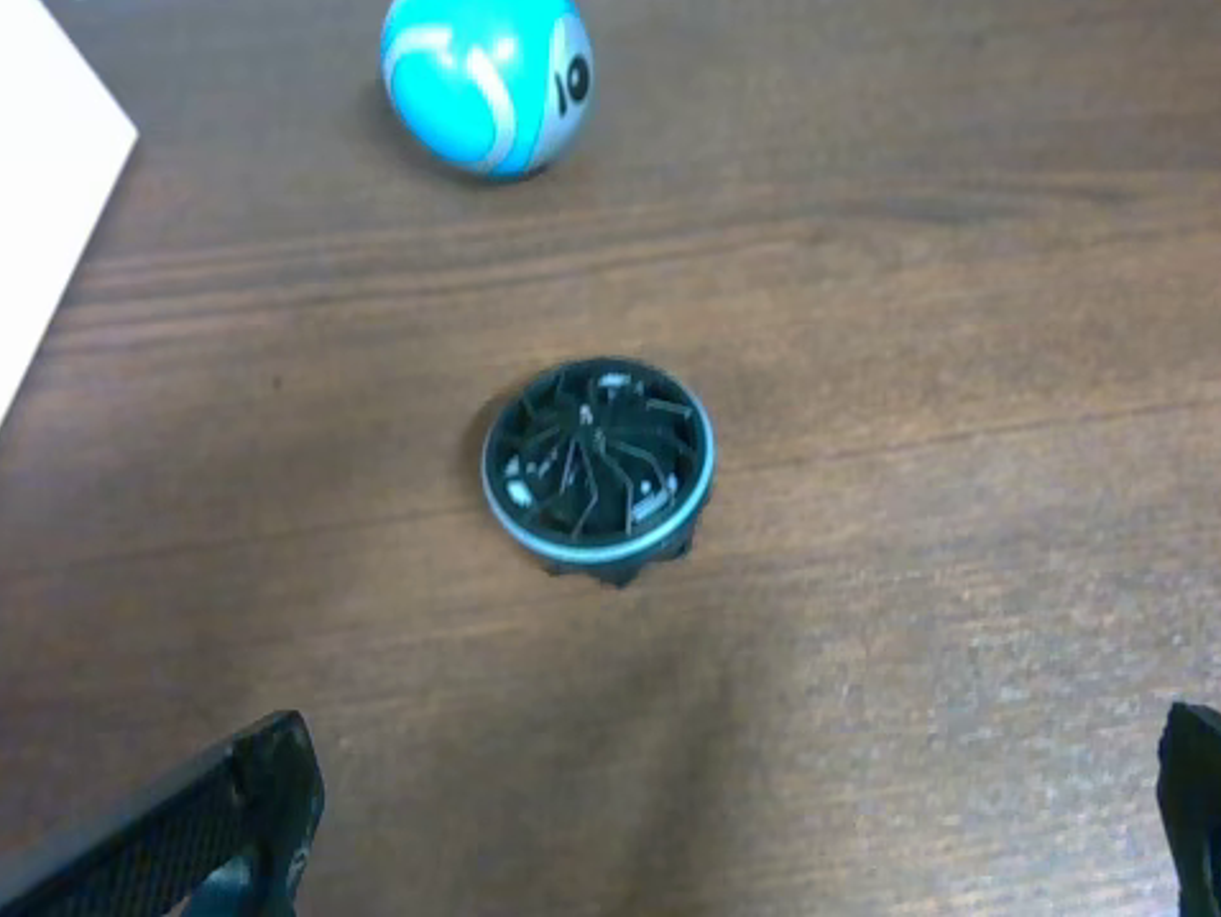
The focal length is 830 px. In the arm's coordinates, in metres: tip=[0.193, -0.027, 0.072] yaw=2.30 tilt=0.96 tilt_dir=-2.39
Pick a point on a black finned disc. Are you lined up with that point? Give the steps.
Black finned disc: at (601, 435)
Spot straight below the gripper: (724, 837)
Offset right in the image ≈ -0.028 m
Offset up in the image ≈ 0.081 m
Image right, in the arm's axes = (cos(yaw), sin(yaw)) = (cos(2.30), sin(2.30)) = (-0.666, 0.746)
Image up, in the arm's axes = (-sin(yaw), cos(yaw)) = (-0.746, -0.666)
Move = offset right × image right + offset up × image up = -0.028 × (-0.666, 0.746) + 0.081 × (-0.746, -0.666) = (-0.042, -0.075) m
Goal = tip + move = (0.193, -0.027) + (-0.042, -0.075) = (0.151, -0.102) m
Distance to move = √((-0.042)² + (-0.075)²) = 0.086 m
Lined up (within 0.02 m)? 0.086 ≥ 0.02, so no
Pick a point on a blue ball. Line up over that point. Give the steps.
Blue ball: at (486, 57)
Spot straight below the gripper: (724, 837)
Offset right in the image ≈ -0.063 m
Offset up in the image ≈ 0.183 m
Image right, in the arm's axes = (cos(yaw), sin(yaw)) = (cos(2.30), sin(2.30)) = (-0.666, 0.746)
Image up, in the arm's axes = (-sin(yaw), cos(yaw)) = (-0.746, -0.666)
Move = offset right × image right + offset up × image up = -0.063 × (-0.666, 0.746) + 0.183 × (-0.746, -0.666) = (-0.095, -0.169) m
Goal = tip + move = (0.193, -0.027) + (-0.095, -0.169) = (0.098, -0.196) m
Distance to move = √((-0.095)² + (-0.169)²) = 0.194 m
Lined up before moving (within 0.02 m)? 0.194 ≥ 0.02, so no
